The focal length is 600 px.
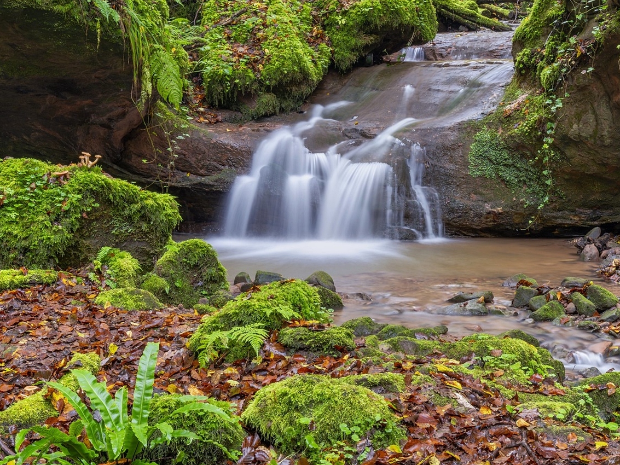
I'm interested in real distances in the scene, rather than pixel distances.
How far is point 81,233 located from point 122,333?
2.63 metres

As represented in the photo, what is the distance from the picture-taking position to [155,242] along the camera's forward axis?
7421 mm

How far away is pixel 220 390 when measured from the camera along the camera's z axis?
145 inches

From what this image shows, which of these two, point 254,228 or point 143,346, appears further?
point 254,228

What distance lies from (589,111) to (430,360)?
6510 millimetres

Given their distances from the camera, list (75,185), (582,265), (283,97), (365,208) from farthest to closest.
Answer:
(283,97) > (365,208) > (582,265) > (75,185)

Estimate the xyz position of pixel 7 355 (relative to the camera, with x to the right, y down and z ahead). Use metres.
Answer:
(-2.01, 0.83, 4.33)

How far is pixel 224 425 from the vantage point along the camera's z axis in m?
3.04

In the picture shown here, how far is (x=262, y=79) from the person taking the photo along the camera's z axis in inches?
517

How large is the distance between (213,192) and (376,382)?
8844mm

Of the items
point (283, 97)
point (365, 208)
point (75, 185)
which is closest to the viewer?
point (75, 185)

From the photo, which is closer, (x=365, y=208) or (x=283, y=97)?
(x=365, y=208)

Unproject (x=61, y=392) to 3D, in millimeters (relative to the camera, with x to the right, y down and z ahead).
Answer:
(-1283, 835, 3315)

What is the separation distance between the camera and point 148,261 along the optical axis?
24.3ft

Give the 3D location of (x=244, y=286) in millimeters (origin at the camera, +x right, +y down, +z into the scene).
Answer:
(-816, 694, 7820)

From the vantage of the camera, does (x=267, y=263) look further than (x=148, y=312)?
Yes

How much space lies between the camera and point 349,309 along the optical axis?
23.6 ft

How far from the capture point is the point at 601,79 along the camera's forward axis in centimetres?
850

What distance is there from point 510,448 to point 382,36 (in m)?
13.1

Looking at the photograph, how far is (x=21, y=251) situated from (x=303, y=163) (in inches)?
239

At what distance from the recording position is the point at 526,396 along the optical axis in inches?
148

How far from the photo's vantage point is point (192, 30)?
537 inches

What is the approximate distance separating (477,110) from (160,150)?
19.9 ft
